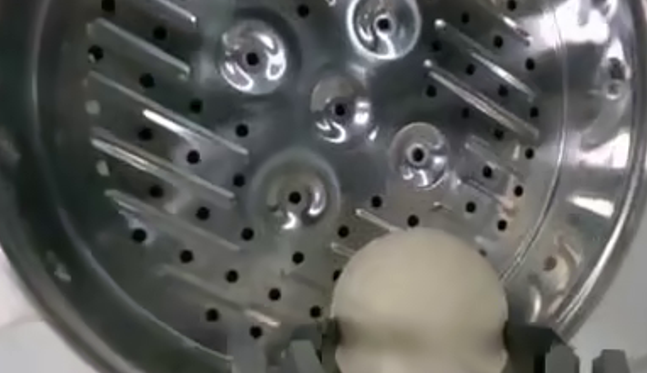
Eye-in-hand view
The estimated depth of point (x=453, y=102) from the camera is 31 centimetres.
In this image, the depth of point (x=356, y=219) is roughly 31 centimetres.
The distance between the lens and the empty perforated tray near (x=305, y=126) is 30 centimetres.
